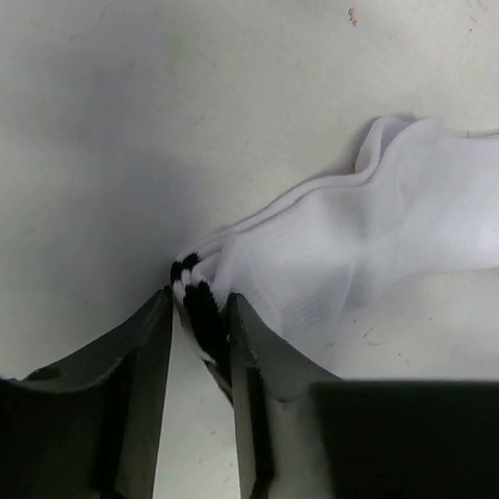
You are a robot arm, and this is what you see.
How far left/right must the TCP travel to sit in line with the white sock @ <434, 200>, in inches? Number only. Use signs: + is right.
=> +4.4
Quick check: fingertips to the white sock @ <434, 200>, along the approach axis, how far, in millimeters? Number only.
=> 67
